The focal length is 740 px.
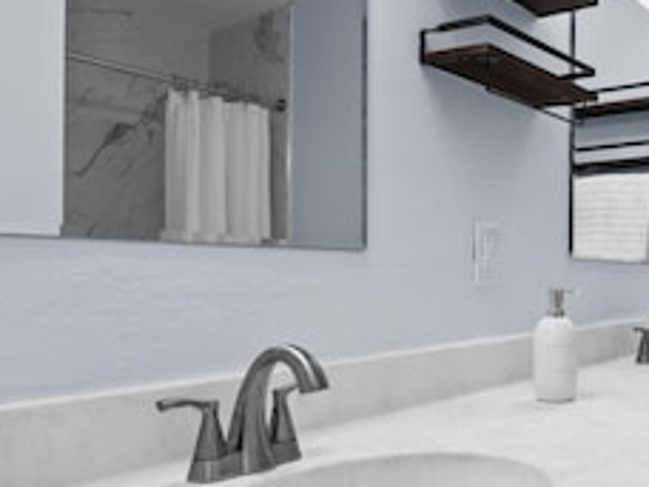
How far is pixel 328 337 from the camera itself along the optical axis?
1218mm

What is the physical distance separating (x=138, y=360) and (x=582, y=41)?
1396 mm

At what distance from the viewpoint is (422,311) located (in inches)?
54.4

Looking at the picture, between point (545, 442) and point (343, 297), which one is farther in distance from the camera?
point (343, 297)

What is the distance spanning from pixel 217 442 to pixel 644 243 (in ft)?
5.13

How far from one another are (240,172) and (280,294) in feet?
0.63

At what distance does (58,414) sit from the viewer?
2.97 ft

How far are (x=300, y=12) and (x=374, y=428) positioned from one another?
25.7 inches

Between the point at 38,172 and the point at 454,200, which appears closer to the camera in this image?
the point at 38,172

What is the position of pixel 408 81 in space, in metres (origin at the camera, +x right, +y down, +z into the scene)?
(0.17, -0.30, 1.38)

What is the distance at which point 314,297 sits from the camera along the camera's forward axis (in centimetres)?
120

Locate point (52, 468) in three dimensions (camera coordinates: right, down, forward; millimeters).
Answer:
(-282, 249, 893)

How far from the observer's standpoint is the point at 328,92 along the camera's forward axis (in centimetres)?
123

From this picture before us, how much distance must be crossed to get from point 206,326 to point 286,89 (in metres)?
0.37

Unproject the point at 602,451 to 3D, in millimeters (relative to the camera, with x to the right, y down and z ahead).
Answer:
(369, 278, 910)

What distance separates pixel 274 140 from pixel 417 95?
1.19ft

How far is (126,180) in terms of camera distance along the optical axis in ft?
3.28

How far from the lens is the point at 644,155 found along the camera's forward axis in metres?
2.07

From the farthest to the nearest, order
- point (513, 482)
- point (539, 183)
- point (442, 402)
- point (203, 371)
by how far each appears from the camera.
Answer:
point (539, 183)
point (442, 402)
point (203, 371)
point (513, 482)

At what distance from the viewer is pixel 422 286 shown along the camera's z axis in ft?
4.55

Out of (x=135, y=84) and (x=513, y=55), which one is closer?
(x=135, y=84)

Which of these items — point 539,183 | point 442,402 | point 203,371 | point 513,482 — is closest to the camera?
point 513,482

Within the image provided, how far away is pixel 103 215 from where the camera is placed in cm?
98
